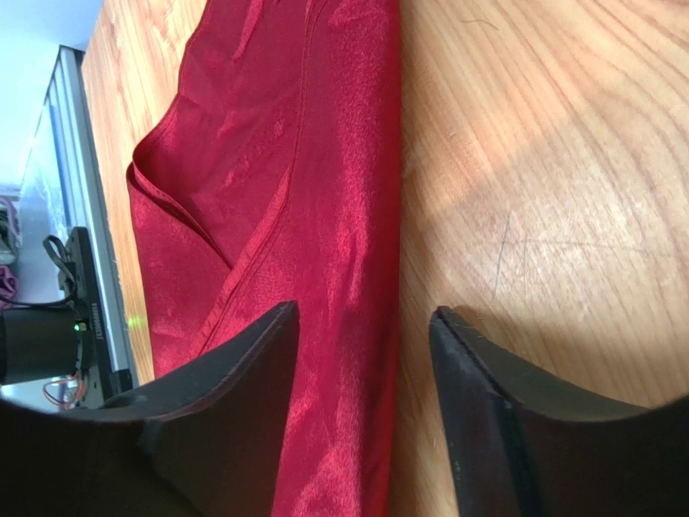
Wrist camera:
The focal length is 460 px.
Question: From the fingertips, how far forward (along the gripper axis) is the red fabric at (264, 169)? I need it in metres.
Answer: About 0.09 m

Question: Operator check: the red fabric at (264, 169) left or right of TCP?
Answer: Left

